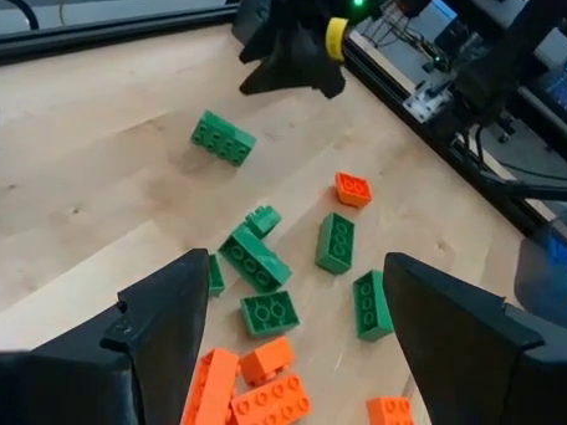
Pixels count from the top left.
How wide is the orange brick at <272, 357> where the fingers would close on it (millimetres)? No need to be exact. Tell me briefly. Something like 26 millimeters.
In the real world, how long is the orange brick at <272, 357> (millimetres)? No need to be exact. Tell me briefly. Looks like 42 millimeters.
Work out how far the orange brick at <272, 357> is from the green brick at <270, 313>. (in millimetres) No need to be exact. Tell me briefly. approx 44 millimeters
